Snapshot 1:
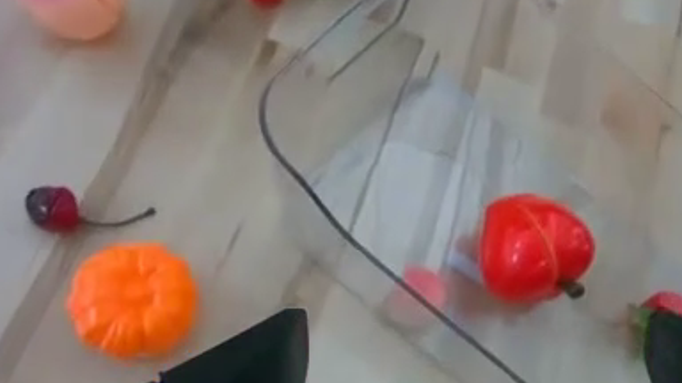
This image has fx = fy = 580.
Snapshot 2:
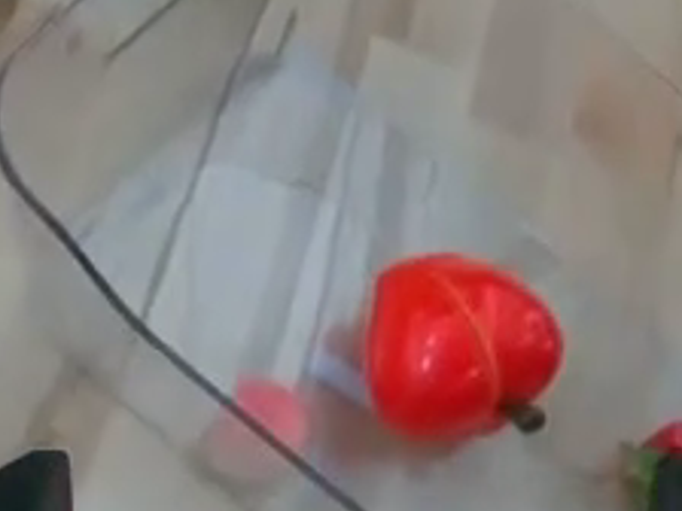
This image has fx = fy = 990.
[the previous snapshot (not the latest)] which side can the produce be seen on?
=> right
